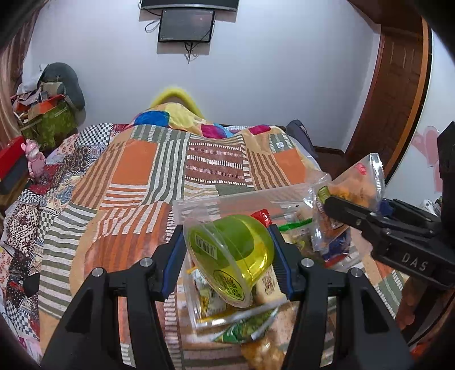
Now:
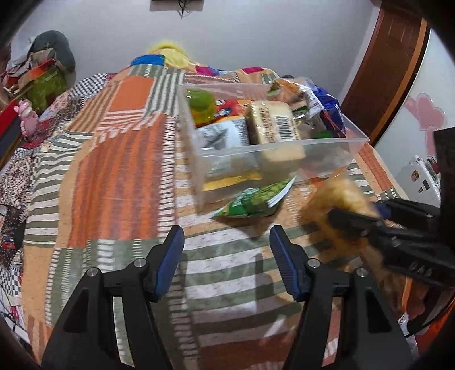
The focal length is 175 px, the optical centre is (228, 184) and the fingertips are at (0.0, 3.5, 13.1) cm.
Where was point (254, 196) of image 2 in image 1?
[243, 329]
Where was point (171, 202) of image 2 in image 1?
[175, 321]
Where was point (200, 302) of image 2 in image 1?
out of view
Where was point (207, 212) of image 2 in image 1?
[205, 334]
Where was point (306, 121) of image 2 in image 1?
[311, 240]
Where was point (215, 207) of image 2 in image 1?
[212, 331]
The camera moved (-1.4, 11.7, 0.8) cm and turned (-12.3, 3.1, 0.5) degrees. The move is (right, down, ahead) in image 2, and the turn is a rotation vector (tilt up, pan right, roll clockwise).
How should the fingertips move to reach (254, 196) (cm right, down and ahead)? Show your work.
Match in image 1: (243, 329)
Lens distortion: too large to triangulate
Depth ≈ 14.6 cm
Right of the camera ≈ 2.3 cm
Down from the camera ≈ 1.1 cm
From the fingertips = (right, down, depth) - fingertips = (2.3, 1.1, 14.6) - (0.0, 3.5, 13.1) = (2.3, -2.4, 1.5) cm
If I closed now, would that point be between the fingertips? no
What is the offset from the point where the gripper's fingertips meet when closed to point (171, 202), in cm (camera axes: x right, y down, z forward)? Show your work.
Match in image 1: (175, 321)
Lens distortion: too large to triangulate
Depth ≈ 18.6 cm
Right of the camera ≈ -6.2 cm
Down from the camera ≈ 2.0 cm
From the fingertips = (right, down, depth) - fingertips = (-6.2, 2.0, 18.6) - (0.0, 3.5, 13.1) = (-6.2, -1.5, 5.5) cm
If I closed now, would that point be between the fingertips? no
